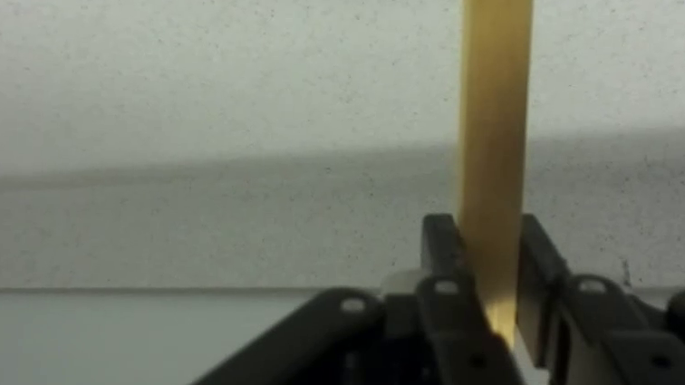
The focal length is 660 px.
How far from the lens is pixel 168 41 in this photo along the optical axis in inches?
17.07

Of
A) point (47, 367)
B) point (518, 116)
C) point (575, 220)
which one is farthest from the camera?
point (47, 367)

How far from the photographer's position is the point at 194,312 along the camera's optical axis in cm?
57.4

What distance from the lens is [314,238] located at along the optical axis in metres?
0.55

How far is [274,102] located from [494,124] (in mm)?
354

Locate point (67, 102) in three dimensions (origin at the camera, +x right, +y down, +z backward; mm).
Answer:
(-214, -70, -519)

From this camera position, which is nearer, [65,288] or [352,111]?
[352,111]

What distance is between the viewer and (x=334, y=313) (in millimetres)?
118

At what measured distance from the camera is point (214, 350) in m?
0.56

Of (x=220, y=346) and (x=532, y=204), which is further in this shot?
(x=220, y=346)

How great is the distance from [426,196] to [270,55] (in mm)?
175

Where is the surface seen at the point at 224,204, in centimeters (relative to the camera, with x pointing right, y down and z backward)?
(-10.5, 1.0, -59.6)

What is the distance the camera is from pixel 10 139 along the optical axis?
0.59 metres

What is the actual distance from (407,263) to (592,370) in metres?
0.40

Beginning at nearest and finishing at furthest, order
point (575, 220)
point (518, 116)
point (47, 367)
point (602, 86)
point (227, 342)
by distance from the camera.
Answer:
1. point (518, 116)
2. point (602, 86)
3. point (575, 220)
4. point (227, 342)
5. point (47, 367)

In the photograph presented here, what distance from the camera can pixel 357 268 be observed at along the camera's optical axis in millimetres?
530

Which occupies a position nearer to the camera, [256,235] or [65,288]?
[256,235]

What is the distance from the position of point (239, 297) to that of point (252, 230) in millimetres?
58

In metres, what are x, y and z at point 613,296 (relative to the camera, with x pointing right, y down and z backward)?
(0.051, 0.020, -0.124)

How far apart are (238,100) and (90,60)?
0.10 m

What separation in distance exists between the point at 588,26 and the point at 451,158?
166mm

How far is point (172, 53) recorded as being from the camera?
0.45 meters

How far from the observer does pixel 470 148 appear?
14.6 cm
